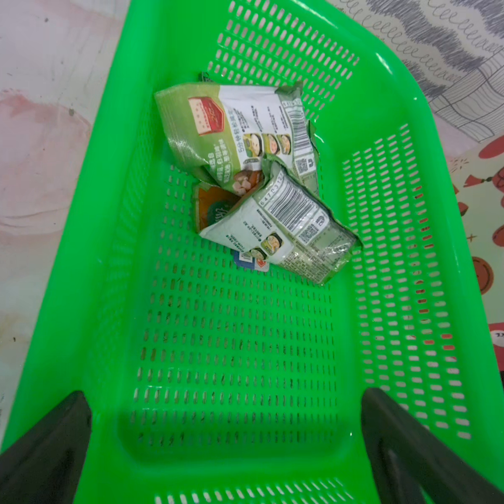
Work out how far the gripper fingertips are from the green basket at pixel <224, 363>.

Distance is 120 mm.

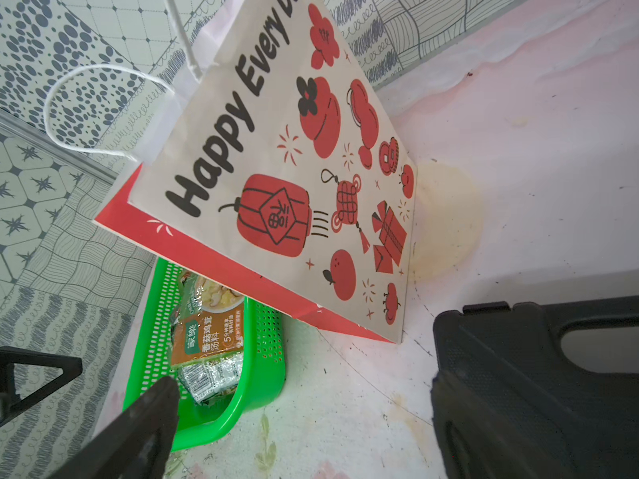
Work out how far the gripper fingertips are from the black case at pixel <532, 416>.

Distance is 153 mm.

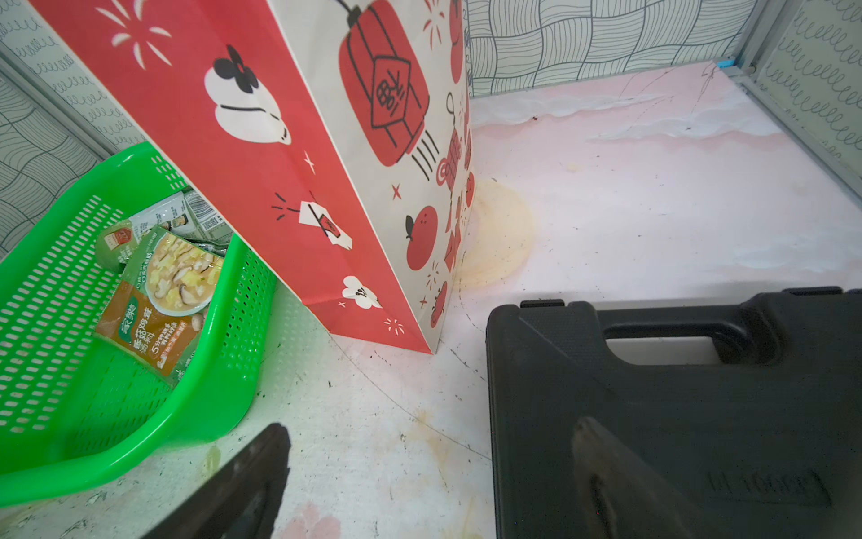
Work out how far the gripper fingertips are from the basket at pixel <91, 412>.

Distance is 387 mm.

